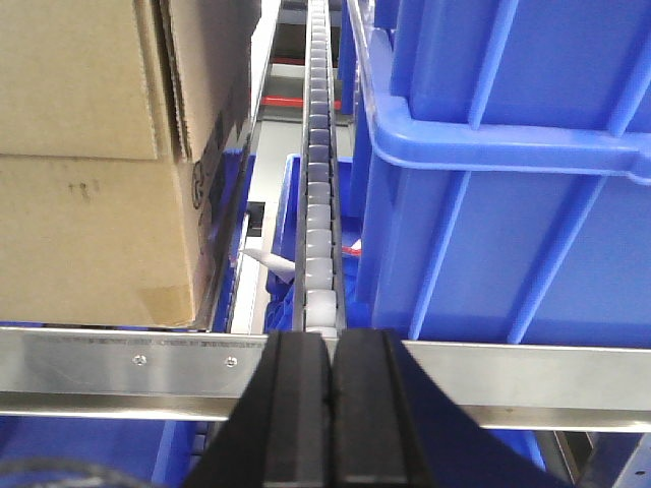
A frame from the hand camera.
[request] What's the distance to the rail located at (131, 370) from the camera position? No need to be exact.
[reply] 35 cm.
[request] how about the tall blue bin located at (508, 183), is it farther than 50 cm from the camera
[reply] No.
[request] Estimate depth: pixel (475, 455). No need to be exact.
[reply] 7 cm.
[request] Estimate how far the roller track located at (319, 203) lies from the box located at (102, 172) in the physical scene. No need to be exact.
[reply] 27 cm.
